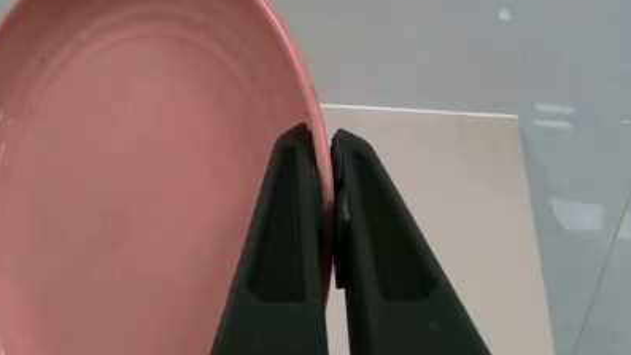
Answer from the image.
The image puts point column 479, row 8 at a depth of 0.648 m.
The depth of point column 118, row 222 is 0.165 m.
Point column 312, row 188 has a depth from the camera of 0.103 m.
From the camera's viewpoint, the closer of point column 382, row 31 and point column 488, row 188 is point column 488, row 188.
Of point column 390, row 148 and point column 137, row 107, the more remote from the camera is point column 390, row 148.
